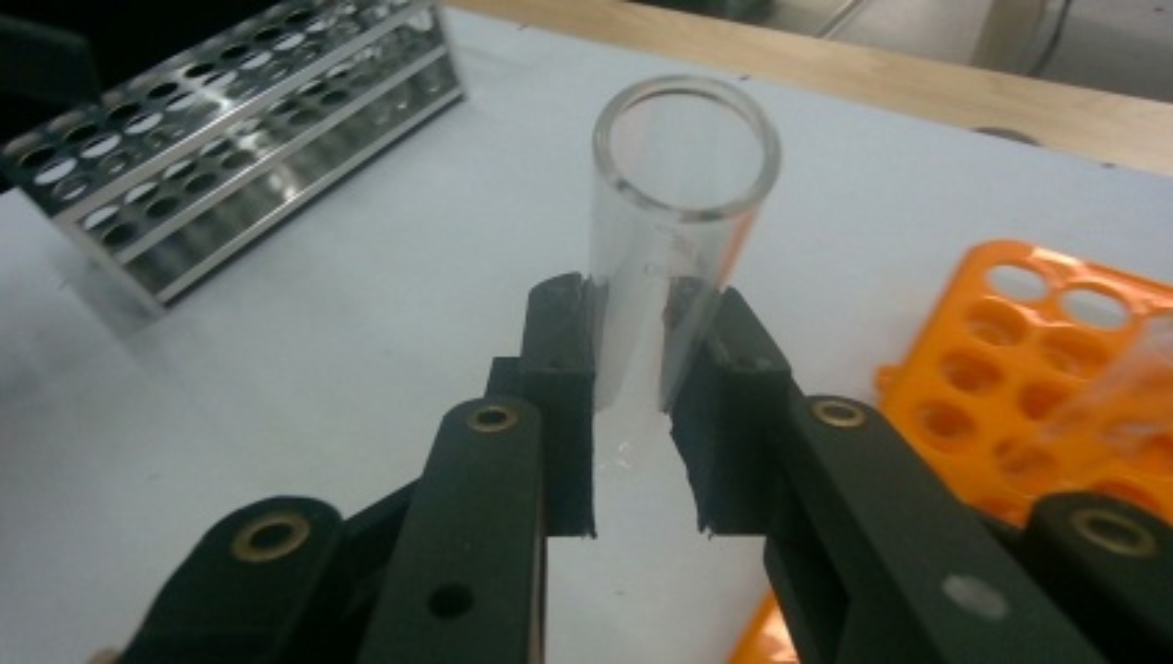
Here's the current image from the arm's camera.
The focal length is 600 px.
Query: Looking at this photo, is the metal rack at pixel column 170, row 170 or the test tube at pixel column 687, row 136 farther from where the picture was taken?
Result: The metal rack is the farther one.
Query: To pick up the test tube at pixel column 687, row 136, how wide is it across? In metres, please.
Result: Around 0.017 m across.
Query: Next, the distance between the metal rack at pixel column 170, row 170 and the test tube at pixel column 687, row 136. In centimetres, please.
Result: roughly 34.3 cm
